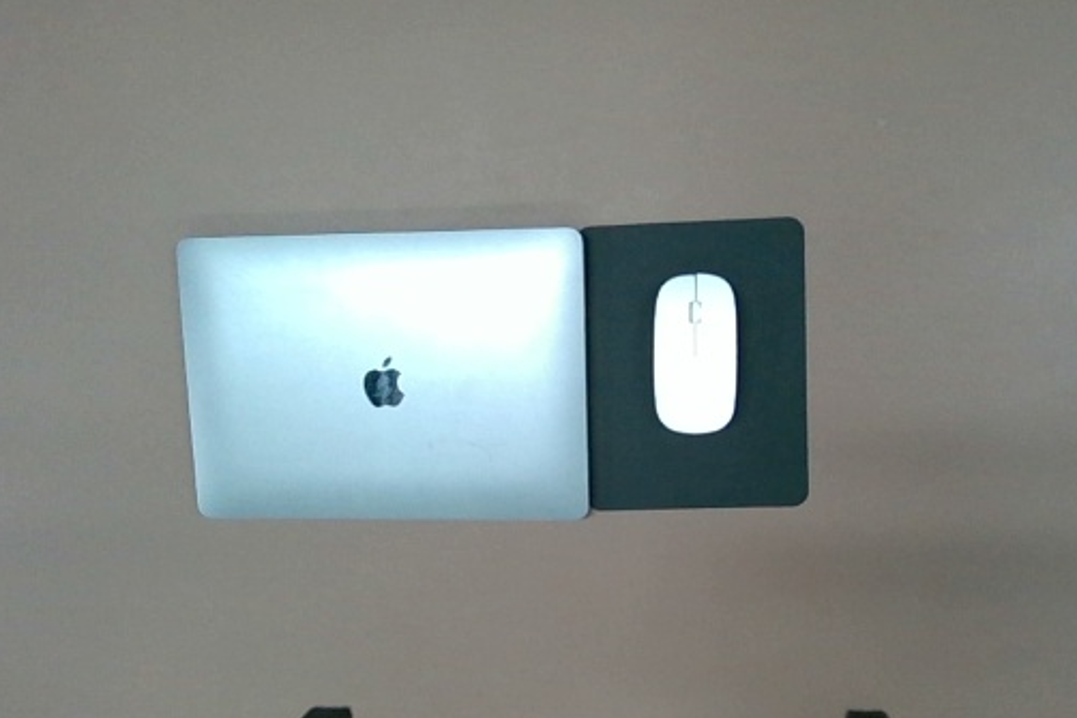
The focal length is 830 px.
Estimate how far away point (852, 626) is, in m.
0.624
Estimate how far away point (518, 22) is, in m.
0.582
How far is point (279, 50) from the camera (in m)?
0.594
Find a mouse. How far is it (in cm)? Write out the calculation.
Position in the image: (694, 311)
Edge pixels: (695, 273), (695, 434)
Size in the image = 434 - 273 = 161 px
Physical size ~ 11.5 cm
Distance = focal length * physical size / size in the image = 830 * 11.5 / 161 = 59.3 cm
